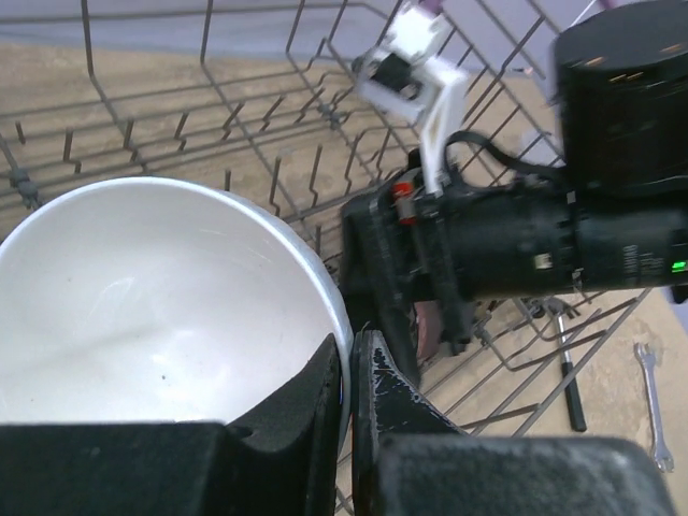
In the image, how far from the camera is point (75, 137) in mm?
448

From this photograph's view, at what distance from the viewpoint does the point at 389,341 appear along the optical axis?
0.208 meters

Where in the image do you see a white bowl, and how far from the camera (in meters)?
[133, 302], 0.173 meters

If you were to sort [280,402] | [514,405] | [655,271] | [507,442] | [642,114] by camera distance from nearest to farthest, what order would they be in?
[507,442] → [280,402] → [642,114] → [655,271] → [514,405]

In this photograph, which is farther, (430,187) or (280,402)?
(430,187)

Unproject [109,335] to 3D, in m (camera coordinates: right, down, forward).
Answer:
(-0.084, 0.028, 0.173)

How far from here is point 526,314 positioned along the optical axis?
547 mm

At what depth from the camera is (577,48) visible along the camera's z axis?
155 mm

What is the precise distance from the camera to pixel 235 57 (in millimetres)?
569

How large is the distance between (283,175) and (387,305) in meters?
0.345

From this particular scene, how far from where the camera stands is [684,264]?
18.1cm

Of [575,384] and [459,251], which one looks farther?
[575,384]

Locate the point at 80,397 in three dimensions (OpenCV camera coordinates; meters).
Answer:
(-0.092, 0.049, 0.167)

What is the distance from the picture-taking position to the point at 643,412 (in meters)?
0.565

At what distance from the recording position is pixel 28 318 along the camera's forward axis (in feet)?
0.507

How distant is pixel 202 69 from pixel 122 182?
1.497 feet

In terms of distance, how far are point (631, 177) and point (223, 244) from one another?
0.497 feet

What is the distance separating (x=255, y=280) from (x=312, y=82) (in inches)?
18.96
